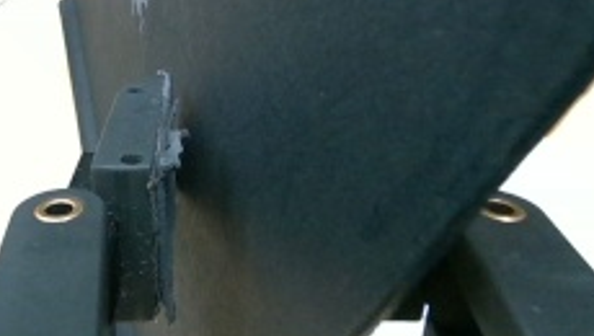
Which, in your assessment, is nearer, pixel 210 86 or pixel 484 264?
pixel 484 264

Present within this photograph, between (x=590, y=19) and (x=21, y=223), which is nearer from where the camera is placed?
(x=590, y=19)

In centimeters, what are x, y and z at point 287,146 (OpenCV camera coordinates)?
(-0.2, -0.3, 7.5)

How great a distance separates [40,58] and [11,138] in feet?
0.18

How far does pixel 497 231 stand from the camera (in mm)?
80

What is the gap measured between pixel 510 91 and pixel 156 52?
10.8 centimetres

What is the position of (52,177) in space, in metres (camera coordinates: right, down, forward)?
(-0.099, 0.004, 0.216)

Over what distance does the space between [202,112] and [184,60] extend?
0.02 m

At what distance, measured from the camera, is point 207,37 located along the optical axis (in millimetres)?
98

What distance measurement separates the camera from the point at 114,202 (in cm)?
8.0

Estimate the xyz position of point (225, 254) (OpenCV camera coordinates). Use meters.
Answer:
(-0.012, 0.014, 0.093)

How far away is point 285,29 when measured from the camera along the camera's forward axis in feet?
0.25

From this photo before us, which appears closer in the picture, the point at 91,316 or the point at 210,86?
the point at 91,316

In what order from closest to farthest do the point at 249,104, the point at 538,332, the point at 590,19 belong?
1. the point at 590,19
2. the point at 538,332
3. the point at 249,104

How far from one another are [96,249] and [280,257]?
0.03 metres

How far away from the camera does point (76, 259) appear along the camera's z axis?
0.06 meters

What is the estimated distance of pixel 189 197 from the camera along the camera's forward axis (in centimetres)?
10.7

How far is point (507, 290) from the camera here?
0.07 m

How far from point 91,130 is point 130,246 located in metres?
0.15

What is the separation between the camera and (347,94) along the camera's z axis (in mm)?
64

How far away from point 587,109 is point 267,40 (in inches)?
7.37

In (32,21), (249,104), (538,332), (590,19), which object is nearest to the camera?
(590,19)

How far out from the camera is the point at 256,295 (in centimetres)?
8.3
